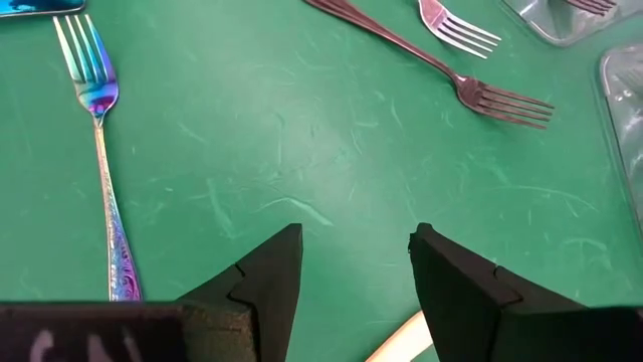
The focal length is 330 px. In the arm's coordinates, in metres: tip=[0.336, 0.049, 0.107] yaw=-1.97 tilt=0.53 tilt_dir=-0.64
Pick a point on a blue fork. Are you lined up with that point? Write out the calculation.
Blue fork: pixel (97, 151)
Where the gripper would land: (318, 235)
Error right in the picture ≈ -0.139 m
Error up in the picture ≈ 0.051 m
Picture right, in the arm's axes = (cos(yaw), sin(yaw)) = (cos(-1.97), sin(-1.97)) = (-0.389, -0.921)
Picture up, in the arm's axes = (-sin(yaw), cos(yaw)) = (0.921, -0.389)
Move = error right × picture right + error up × picture up = -0.139 × (-0.389, -0.921) + 0.051 × (0.921, -0.389) = (0.101, 0.108) m
New position = tip + move = (0.336, 0.049) + (0.101, 0.108) = (0.437, 0.157) m
Length of the move = √(0.101² + 0.108²) = 0.148 m
Lined up (within 0.02 m)? 0.148 ≥ 0.02, so no
